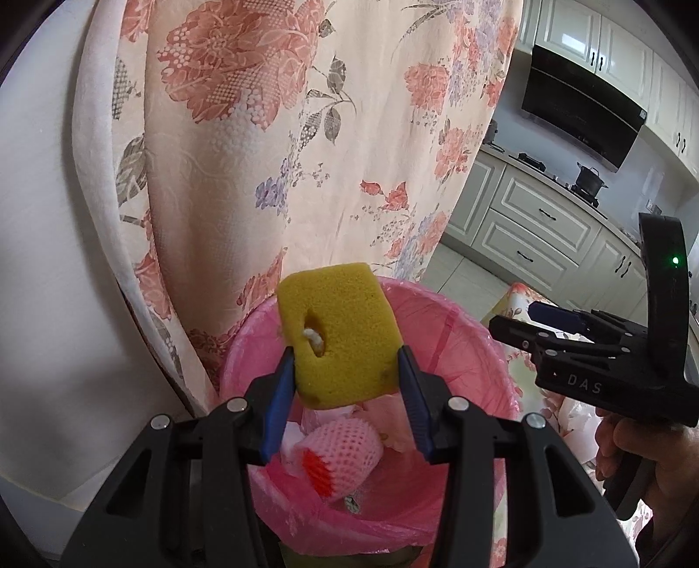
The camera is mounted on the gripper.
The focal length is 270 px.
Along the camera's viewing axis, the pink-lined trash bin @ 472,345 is 0.240 meters out.
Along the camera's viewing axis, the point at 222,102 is 0.097 meters out.
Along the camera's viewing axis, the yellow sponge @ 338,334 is 0.118 meters out.
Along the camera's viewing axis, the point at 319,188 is 0.232 meters out.
